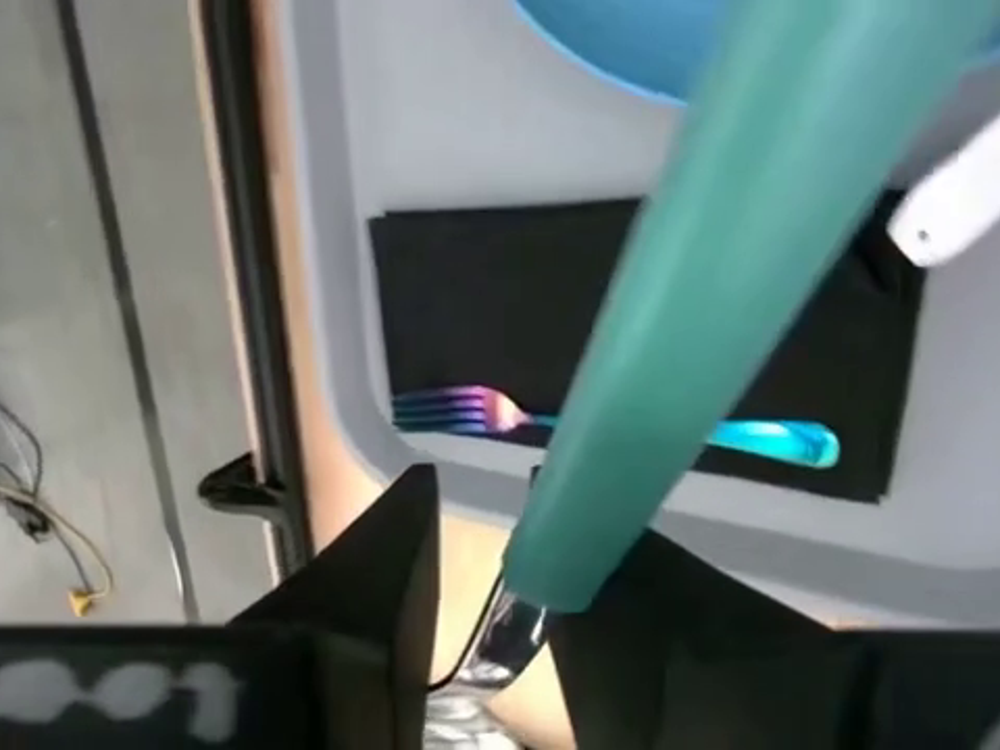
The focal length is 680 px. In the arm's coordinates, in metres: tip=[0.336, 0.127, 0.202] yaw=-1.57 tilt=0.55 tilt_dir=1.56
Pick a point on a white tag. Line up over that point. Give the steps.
White tag: at (982, 178)
Spot straight below the gripper: (721, 283)
Error right in the image ~ 0.075 m
Error up in the image ~ 0.043 m
Image right, in the arm's axes = (cos(yaw), sin(yaw)) = (cos(-1.57), sin(-1.57)) = (0.001, -1.000)
Image up, in the arm's axes = (-sin(yaw), cos(yaw)) = (1.000, 0.001)
Move = error right * image right + error up * image up = 0.075 * (0.001, -1.000) + 0.043 * (1.000, 0.001) = (0.043, -0.075) m
New position = tip + move = (0.336, 0.127) + (0.043, -0.075) = (0.379, 0.052) m
Length of the move = sqrt(0.043**2 + (-0.075)**2) = 0.086 m
Already lined up (within 0.02 m)? 0.086 >= 0.02, so no
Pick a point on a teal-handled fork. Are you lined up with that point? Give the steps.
Teal-handled fork: at (776, 442)
Spot straight below the gripper: (721, 283)
Error right in the image ~ 0.030 m
Error up in the image ~ -0.063 m
Image right, in the arm's axes = (cos(yaw), sin(yaw)) = (cos(-1.57), sin(-1.57)) = (0.001, -1.000)
Image up, in the arm's axes = (-sin(yaw), cos(yaw)) = (1.000, 0.001)
Move = error right * image right + error up * image up = 0.030 * (0.001, -1.000) + (-0.063) * (1.000, 0.001) = (-0.063, -0.030) m
New position = tip + move = (0.336, 0.127) + (-0.063, -0.030) = (0.273, 0.097) m
Length of the move = sqrt((-0.063)**2 + (-0.030)**2) = 0.070 m
Lined up (within 0.02 m)? 0.070 >= 0.02, so no
